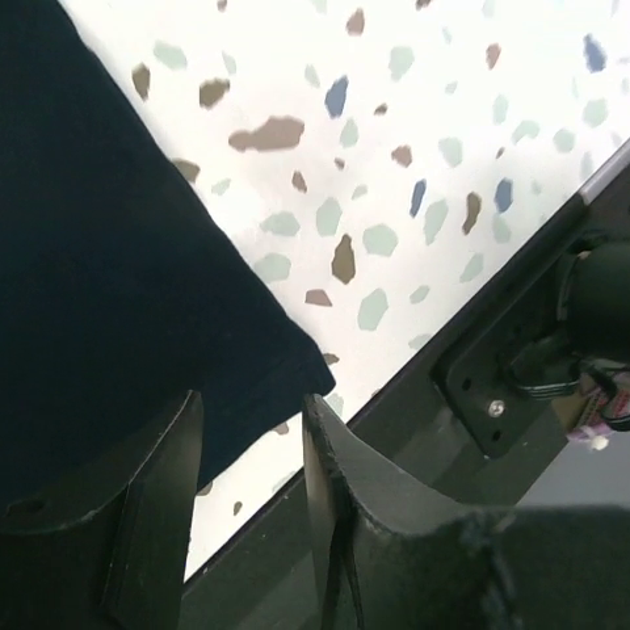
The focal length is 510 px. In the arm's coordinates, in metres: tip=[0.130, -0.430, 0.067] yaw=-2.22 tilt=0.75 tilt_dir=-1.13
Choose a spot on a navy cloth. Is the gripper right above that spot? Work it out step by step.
Navy cloth: at (47, 285)
Spot straight below the gripper: (196, 356)
Gap right in the picture ≈ -0.051 m
Gap up in the picture ≈ 0.031 m
Picture right, in the arm's axes = (cos(yaw), sin(yaw)) = (cos(-2.22), sin(-2.22)) = (-0.605, -0.797)
Picture up, in the arm's axes = (-sin(yaw), cos(yaw)) = (0.797, -0.605)
Move = gap right × picture right + gap up × picture up = -0.051 × (-0.605, -0.797) + 0.031 × (0.797, -0.605) = (0.056, 0.022) m
Goal = tip + move = (0.130, -0.430) + (0.056, 0.022) = (0.186, -0.408) m
Length of the move = √(0.056² + 0.022²) = 0.060 m
Lined up (within 0.02 m)? 0.060 ≥ 0.02, so no
